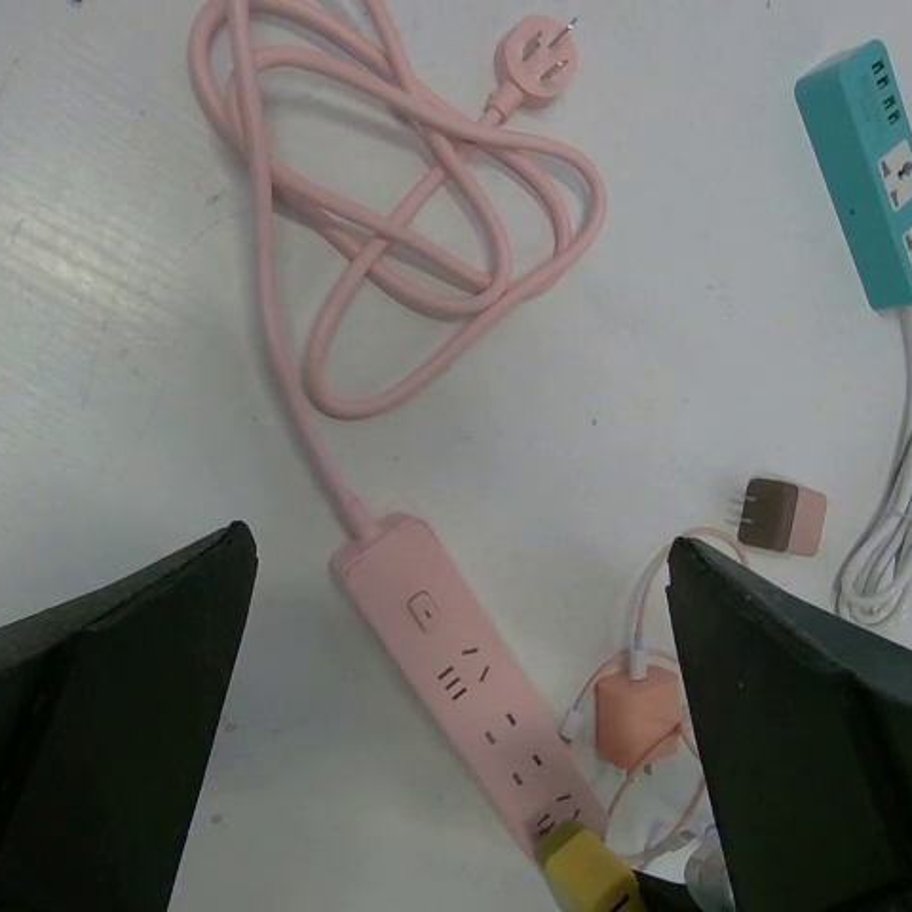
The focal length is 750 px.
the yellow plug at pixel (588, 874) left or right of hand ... Right.
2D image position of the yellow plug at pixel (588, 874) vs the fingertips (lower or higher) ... Lower.
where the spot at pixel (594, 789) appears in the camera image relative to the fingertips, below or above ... Below.
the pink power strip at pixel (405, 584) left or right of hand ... Left.
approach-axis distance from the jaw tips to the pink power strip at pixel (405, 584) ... 7.7 centimetres.
